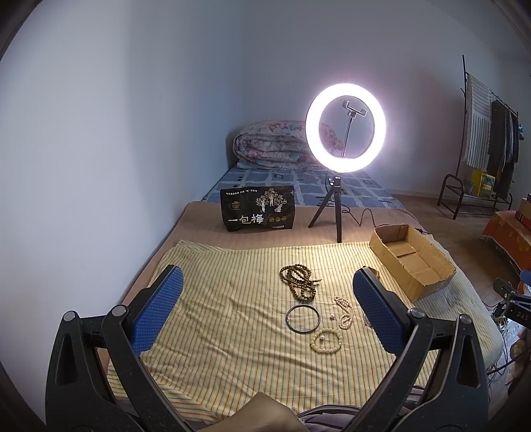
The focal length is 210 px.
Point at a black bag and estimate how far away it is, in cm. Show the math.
Pixel: (266, 206)
Edge pixels: (221, 209), (294, 206)
Span in the image = √((294 - 221)² + (209 - 206)²) = 73 px
Physical span ≈ 23.6 cm
Distance from the camera = focal length × physical span / span in the image = 210 × 23.6 / 73 = 67.9 cm
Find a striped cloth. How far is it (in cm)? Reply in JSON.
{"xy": [225, 345], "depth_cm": 31.5}
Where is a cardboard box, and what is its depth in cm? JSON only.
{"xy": [421, 269], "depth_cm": 45.7}
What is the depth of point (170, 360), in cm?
26.7
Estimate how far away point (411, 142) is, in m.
1.642
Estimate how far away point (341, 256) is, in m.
0.550
